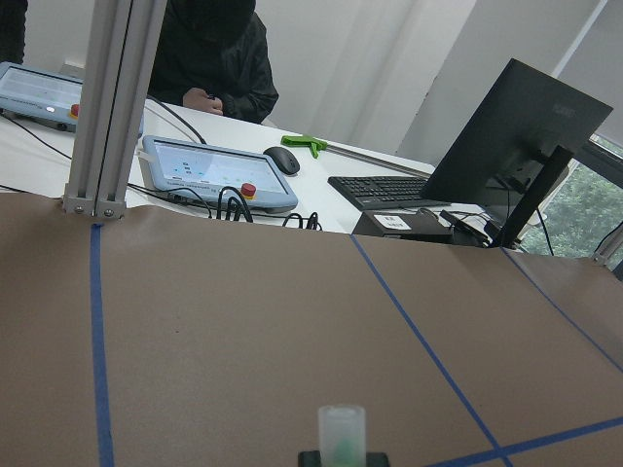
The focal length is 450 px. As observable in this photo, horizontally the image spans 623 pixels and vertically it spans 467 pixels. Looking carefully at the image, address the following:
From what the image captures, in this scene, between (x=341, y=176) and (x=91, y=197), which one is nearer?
(x=91, y=197)

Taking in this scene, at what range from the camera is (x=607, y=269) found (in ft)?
3.789

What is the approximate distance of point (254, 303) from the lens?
54.0cm

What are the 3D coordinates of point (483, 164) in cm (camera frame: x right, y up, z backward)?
(37.3, 15.3, -98.0)

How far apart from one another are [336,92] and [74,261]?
240.3 centimetres

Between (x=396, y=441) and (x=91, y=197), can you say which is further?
(x=91, y=197)

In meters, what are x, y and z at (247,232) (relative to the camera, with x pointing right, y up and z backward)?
(-0.093, 0.005, -0.659)

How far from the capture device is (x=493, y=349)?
2.149ft

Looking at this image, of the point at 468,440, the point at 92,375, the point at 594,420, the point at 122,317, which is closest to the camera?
the point at 92,375

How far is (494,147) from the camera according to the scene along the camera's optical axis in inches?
37.62

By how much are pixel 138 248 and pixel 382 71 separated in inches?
85.47

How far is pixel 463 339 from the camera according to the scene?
2.131 ft

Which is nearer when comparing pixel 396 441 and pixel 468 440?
pixel 396 441

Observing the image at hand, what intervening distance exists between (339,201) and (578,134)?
61.1 centimetres

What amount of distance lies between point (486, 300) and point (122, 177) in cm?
60.1

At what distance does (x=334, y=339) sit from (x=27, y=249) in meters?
0.350

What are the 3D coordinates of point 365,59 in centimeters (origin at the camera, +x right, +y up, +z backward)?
(30.0, 98.0, -251.7)

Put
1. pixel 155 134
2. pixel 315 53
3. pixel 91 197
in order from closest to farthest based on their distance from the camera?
pixel 91 197 < pixel 155 134 < pixel 315 53

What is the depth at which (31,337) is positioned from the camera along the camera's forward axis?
393 mm

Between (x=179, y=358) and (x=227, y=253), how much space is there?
189 millimetres

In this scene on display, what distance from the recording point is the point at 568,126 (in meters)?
1.059

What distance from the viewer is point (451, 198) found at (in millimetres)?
1014

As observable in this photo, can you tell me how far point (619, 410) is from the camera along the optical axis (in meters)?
0.655
